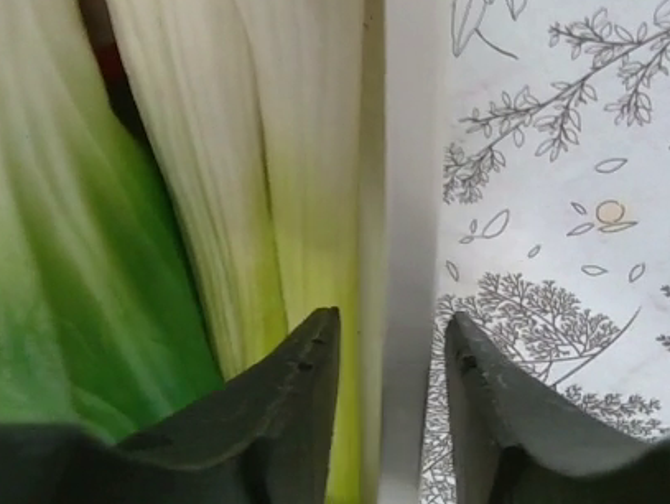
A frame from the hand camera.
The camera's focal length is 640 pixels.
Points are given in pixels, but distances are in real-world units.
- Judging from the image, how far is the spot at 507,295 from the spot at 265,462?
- Estimated: 141 mm.
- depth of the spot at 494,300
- The spot at 494,300 sits about 198 mm away.
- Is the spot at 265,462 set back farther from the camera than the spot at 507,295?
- No
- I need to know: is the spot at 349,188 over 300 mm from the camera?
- No
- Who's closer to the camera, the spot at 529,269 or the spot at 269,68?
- The nearer one is the spot at 269,68.
